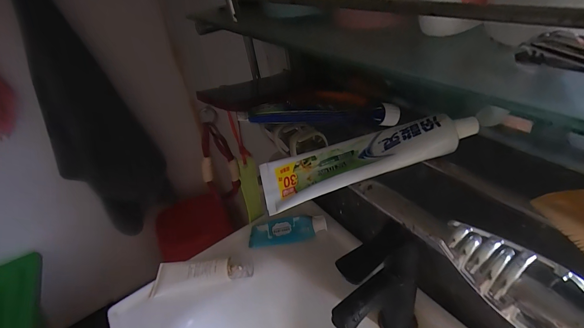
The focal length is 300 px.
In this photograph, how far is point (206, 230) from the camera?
48.82 inches

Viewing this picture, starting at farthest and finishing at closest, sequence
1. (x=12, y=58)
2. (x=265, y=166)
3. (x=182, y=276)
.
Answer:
(x=12, y=58) → (x=182, y=276) → (x=265, y=166)

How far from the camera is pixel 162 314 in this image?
0.473 metres

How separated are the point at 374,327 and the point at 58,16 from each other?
43.77 inches

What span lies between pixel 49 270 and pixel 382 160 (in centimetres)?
139.7

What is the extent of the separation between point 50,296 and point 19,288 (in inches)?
4.05

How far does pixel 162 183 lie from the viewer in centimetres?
125.5

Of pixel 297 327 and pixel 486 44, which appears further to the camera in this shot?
pixel 297 327

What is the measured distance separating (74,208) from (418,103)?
124.7 cm

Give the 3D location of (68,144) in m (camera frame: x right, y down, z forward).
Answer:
(-0.766, -0.066, 1.034)

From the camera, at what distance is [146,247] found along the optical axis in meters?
1.238

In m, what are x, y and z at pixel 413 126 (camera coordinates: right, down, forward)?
(0.100, -0.031, 0.248)

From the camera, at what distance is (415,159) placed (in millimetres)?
241

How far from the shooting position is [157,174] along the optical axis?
4.052ft

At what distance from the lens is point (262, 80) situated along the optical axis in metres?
0.417

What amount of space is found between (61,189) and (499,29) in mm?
1312

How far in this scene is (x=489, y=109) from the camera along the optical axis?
259 millimetres

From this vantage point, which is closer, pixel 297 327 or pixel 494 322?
pixel 494 322

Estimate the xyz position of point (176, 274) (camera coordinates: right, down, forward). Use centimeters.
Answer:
(-19.3, 18.6, 50.4)

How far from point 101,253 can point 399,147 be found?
1.318 metres

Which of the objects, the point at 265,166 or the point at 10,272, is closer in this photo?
the point at 265,166

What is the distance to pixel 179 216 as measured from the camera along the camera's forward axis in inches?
49.96

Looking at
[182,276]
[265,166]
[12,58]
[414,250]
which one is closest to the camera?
[265,166]
